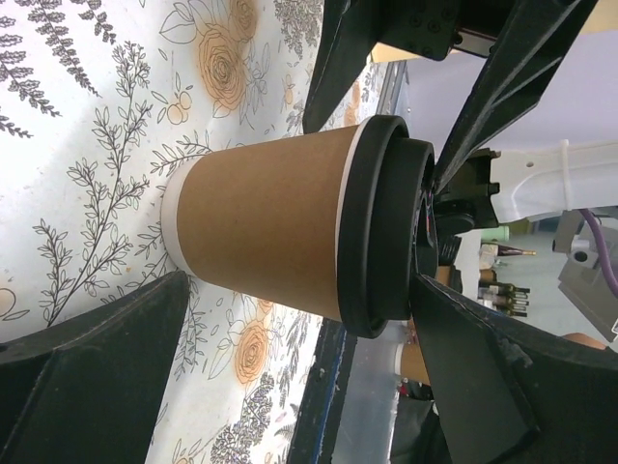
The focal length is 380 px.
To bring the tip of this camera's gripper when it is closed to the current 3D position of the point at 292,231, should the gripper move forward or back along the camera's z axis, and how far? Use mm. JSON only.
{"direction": "back", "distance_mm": 18}

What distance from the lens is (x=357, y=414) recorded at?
50.8 cm

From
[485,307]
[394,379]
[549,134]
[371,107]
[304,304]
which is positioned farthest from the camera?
[394,379]

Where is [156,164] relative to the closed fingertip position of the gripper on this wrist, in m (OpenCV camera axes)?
(-0.062, -0.049, 0.016)

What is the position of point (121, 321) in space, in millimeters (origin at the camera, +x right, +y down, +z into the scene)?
(-46, 22, 95)

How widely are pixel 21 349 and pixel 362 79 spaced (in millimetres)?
429

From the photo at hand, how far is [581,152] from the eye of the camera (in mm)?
356

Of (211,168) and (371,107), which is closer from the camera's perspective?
(211,168)

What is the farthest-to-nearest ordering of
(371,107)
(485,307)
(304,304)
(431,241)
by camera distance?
(371,107)
(431,241)
(304,304)
(485,307)

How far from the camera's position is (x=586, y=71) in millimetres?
535

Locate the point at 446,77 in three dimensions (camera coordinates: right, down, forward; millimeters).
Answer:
(247, -268, 640)

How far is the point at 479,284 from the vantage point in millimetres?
2694

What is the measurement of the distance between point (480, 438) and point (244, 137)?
188 millimetres

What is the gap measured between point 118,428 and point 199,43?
169 mm

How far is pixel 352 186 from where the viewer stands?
4.72 inches

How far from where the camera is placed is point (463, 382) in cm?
9.9

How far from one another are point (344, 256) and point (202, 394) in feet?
0.435

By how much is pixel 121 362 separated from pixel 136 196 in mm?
81

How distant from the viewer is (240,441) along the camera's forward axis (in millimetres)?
241

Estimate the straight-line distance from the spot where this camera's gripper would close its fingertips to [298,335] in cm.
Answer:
17.6

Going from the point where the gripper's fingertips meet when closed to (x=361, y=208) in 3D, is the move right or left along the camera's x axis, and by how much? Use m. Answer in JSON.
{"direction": "right", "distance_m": 0.020}

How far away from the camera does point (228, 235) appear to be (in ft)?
0.481

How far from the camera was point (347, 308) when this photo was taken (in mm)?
127

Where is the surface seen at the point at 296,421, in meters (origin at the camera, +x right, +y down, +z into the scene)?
(-0.004, 0.163, 0.330)

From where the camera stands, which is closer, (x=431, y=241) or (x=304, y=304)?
(x=304, y=304)

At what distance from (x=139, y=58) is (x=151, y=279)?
9.3cm

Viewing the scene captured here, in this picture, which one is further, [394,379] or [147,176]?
[394,379]
